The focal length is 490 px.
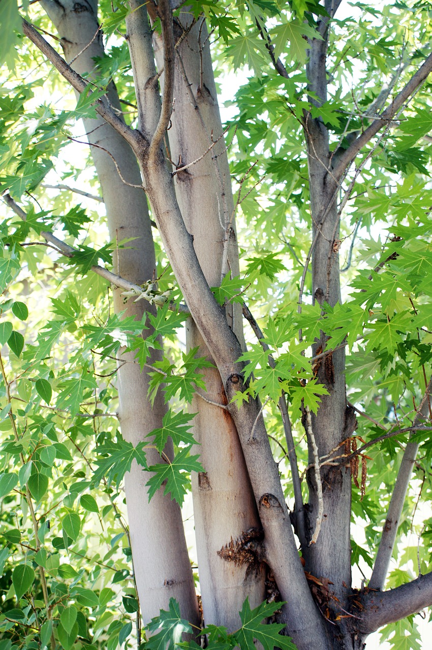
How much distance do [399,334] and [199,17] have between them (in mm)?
1168

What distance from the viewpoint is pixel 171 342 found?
289 cm

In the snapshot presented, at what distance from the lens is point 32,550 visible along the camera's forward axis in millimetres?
1325

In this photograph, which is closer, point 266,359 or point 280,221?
point 266,359

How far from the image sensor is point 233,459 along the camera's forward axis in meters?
1.39

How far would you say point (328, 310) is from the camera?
4.33 ft

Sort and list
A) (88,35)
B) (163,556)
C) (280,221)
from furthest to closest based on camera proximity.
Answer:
(280,221)
(88,35)
(163,556)

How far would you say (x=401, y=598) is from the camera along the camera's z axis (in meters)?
1.34

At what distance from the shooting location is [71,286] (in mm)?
2092

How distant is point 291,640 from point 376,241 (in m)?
1.25

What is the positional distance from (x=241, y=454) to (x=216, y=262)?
572 millimetres

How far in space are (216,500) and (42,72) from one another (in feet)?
8.80

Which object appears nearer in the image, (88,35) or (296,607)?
(296,607)

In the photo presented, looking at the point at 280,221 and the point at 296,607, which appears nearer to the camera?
the point at 296,607

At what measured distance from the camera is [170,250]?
50.2 inches

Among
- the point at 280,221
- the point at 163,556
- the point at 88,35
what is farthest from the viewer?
the point at 280,221

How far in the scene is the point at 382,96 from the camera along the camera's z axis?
165 cm

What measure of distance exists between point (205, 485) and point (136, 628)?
597 millimetres

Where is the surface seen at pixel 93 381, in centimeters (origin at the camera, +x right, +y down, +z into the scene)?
(-30, 14, 119)

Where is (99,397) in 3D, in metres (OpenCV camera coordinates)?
(-0.45, 0.28, 1.92)

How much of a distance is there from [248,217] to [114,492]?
4.93 feet

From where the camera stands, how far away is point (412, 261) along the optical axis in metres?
1.14

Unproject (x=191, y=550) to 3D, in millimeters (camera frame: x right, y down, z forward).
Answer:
(-155, 1447, 3158)
